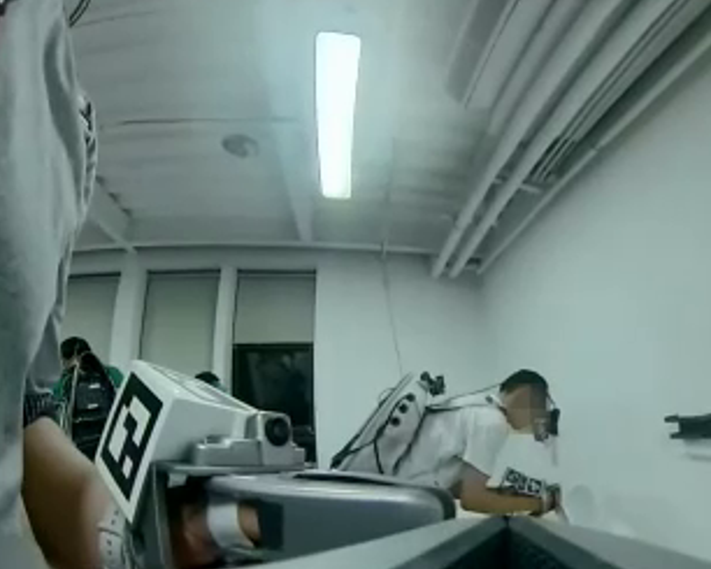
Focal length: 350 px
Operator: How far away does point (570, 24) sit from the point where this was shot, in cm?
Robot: 107.0 cm.
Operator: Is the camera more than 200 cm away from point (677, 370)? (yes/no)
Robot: No.
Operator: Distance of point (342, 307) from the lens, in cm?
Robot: 323.4 cm.
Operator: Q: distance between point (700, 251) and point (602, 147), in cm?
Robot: 90.6 cm.
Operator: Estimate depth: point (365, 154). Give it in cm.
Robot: 238.3 cm.
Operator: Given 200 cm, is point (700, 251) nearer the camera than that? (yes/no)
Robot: Yes.
